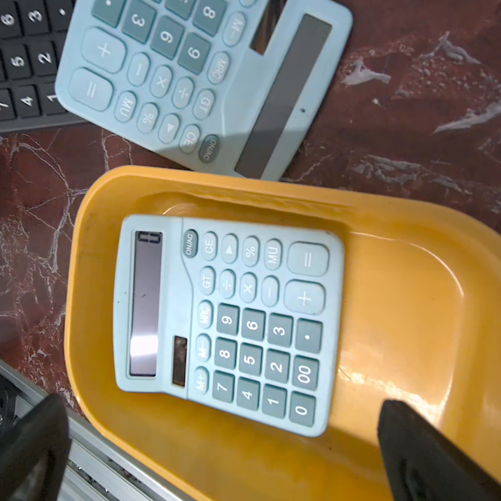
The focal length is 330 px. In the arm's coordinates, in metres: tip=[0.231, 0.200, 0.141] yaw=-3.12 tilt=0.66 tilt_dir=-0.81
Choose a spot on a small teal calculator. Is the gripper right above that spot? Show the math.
Small teal calculator: pixel (204, 47)
Where the gripper would land: (310, 326)
Error right in the picture: about -0.060 m
Error up in the picture: about 0.157 m
Picture right, in the arm's axes = (cos(yaw), sin(yaw)) = (cos(-3.12), sin(-3.12)) = (-1.000, -0.022)
Picture up, in the arm's axes = (-sin(yaw), cos(yaw)) = (0.022, -1.000)
Move = error right * picture right + error up * picture up = -0.060 * (-1.000, -0.022) + 0.157 * (0.022, -1.000) = (0.063, -0.156) m
New position = tip + move = (0.231, 0.200) + (0.063, -0.156) = (0.294, 0.044) m
Distance to move = sqrt(0.063^2 + (-0.156)^2) = 0.168 m
Lined up (within 0.02 m)? 0.168 >= 0.02, so no
